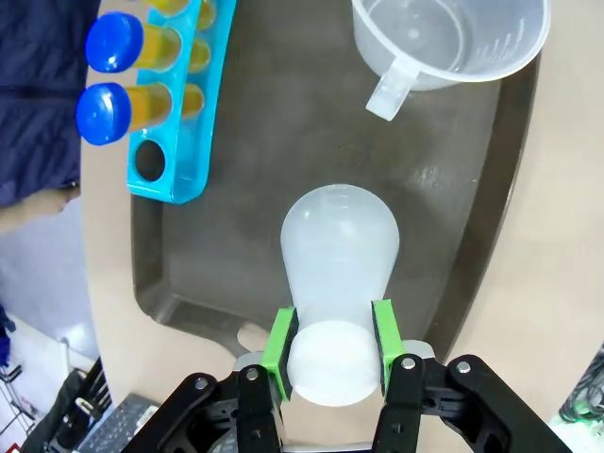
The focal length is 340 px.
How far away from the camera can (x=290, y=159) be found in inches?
10.07

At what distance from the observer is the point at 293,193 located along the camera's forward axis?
0.265 meters

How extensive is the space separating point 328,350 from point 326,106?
0.180 metres

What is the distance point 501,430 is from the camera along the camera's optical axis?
0.070m

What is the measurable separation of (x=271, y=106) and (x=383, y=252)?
13.7 cm

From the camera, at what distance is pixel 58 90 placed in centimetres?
27.4

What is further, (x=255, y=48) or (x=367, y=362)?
(x=255, y=48)

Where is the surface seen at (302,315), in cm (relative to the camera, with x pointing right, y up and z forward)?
(-0.1, -3.7, 14.7)

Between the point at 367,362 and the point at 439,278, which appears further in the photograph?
the point at 439,278

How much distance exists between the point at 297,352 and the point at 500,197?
0.189m

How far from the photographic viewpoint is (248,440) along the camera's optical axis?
0.078 metres

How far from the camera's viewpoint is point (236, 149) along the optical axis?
25.9 centimetres

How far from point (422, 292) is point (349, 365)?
17.9cm

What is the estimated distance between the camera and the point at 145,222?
0.896 feet

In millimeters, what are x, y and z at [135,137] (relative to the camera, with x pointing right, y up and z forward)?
(-114, 64, 208)

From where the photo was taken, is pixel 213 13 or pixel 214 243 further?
pixel 214 243

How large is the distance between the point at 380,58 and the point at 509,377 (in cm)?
33.9

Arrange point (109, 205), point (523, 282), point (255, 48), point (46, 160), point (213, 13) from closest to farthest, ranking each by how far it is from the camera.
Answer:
point (213, 13), point (255, 48), point (523, 282), point (109, 205), point (46, 160)

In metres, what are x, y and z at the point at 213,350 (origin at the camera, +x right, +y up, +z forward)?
(-0.094, -0.124, 0.335)

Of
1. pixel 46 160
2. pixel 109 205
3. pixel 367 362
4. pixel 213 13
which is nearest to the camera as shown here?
pixel 367 362

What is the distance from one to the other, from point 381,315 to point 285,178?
0.511 ft

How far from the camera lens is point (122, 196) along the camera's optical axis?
0.292m

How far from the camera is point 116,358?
0.369m
